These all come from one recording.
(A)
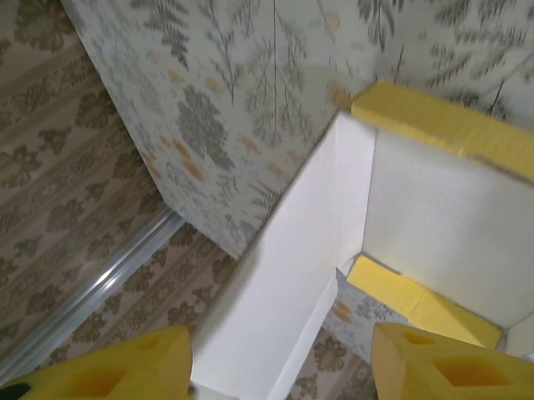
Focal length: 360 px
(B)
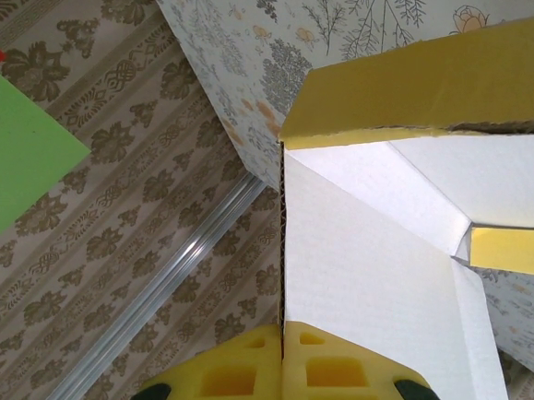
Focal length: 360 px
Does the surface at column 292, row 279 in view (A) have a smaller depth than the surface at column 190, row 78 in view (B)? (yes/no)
Yes
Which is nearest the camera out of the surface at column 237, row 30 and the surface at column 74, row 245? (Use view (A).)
The surface at column 237, row 30
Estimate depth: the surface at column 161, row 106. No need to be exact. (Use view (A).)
Approx. 42 cm
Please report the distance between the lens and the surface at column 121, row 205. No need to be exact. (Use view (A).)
Approx. 71 cm
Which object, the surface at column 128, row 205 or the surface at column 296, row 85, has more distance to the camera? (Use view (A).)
The surface at column 128, row 205
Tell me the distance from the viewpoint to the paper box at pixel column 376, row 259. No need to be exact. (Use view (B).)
Approx. 16 cm
